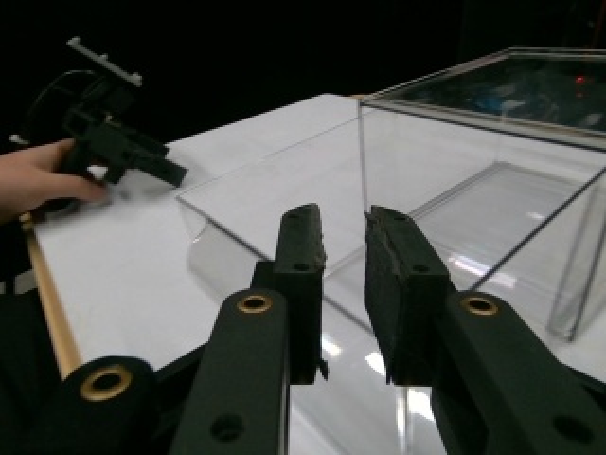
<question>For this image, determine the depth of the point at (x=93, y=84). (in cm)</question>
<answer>Around 43.8 cm</answer>
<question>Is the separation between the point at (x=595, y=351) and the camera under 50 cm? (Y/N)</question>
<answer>Y</answer>
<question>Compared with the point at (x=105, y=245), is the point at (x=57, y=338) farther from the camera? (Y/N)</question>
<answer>N</answer>
